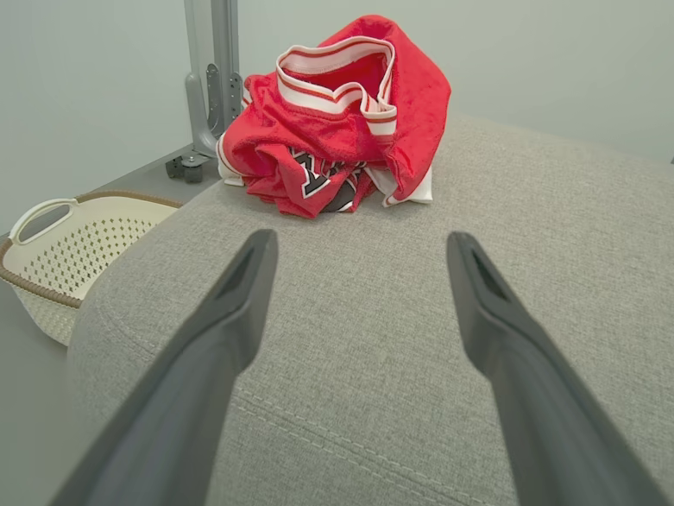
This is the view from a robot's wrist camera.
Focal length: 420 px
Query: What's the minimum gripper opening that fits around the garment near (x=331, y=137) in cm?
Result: approximately 17 cm
